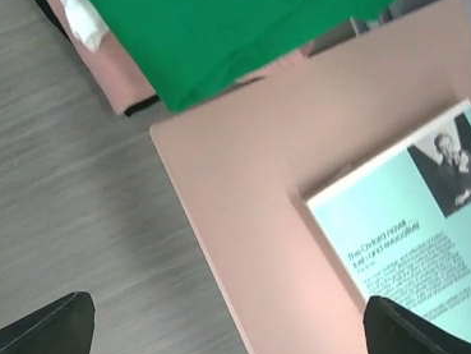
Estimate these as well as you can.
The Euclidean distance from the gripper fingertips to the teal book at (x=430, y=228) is 0.24 m.
